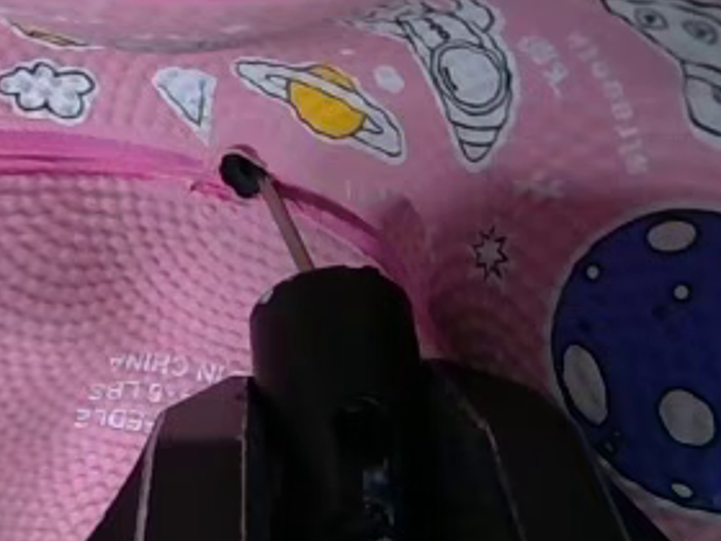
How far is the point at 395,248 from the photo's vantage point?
0.106 metres

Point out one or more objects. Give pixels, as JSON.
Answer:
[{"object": "thin silver needle", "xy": [287, 222]}]

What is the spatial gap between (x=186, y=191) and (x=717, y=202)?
5.8cm

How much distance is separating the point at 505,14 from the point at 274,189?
0.038 m

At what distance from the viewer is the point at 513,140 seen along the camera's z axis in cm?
9.1

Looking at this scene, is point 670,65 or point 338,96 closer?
point 670,65

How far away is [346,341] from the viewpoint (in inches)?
3.46

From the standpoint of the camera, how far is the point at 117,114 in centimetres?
11.0

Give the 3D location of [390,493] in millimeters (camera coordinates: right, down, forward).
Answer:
(2, 18, 83)

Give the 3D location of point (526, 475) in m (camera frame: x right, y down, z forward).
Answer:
(0.012, 0.015, 0.073)

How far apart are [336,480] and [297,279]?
0.76 inches

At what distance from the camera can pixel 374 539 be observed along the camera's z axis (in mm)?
81

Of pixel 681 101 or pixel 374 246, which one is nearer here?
pixel 681 101

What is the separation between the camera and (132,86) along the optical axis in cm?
10.8

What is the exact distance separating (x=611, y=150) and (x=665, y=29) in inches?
0.53

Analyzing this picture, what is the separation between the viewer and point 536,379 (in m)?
0.096

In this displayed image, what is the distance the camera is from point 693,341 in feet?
0.277
